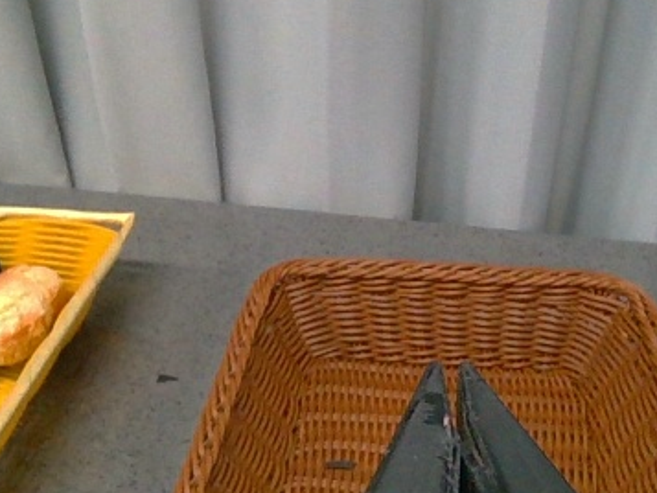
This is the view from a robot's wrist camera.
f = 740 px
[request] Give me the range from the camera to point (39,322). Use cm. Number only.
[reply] 46.1
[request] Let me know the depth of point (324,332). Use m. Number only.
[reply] 0.470
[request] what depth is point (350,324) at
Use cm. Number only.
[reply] 46.8
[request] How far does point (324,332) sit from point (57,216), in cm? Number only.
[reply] 21.2
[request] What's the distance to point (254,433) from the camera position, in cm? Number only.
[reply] 39.1
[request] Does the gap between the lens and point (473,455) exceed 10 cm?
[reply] no
